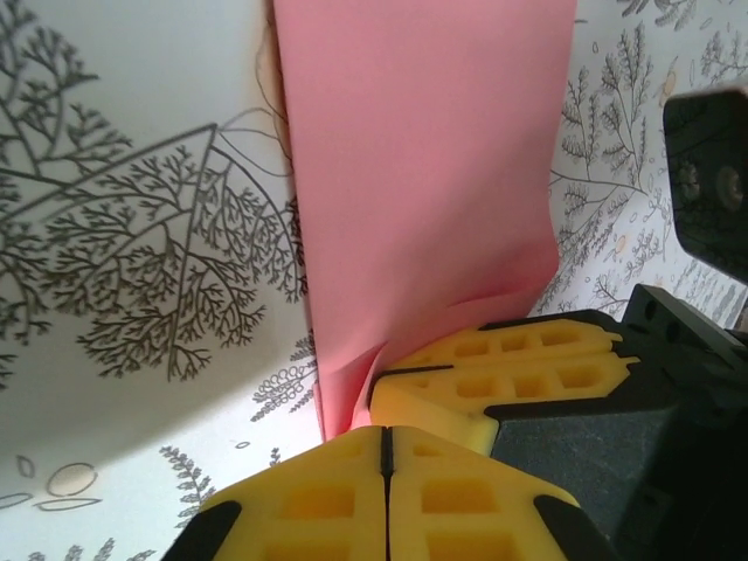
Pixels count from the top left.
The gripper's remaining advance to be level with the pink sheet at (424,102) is 0.041 metres.
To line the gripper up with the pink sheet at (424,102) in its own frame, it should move 0.009 metres right and 0.063 metres up.
